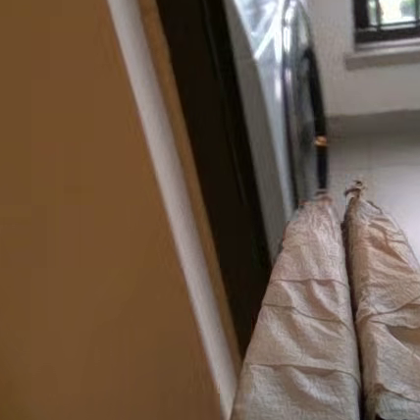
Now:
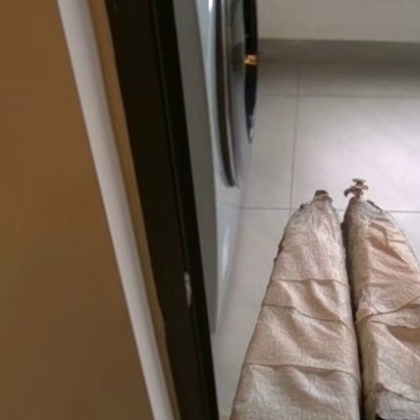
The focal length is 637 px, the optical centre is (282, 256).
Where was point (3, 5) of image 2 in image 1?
[95, 132]
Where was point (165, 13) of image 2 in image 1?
[235, 120]
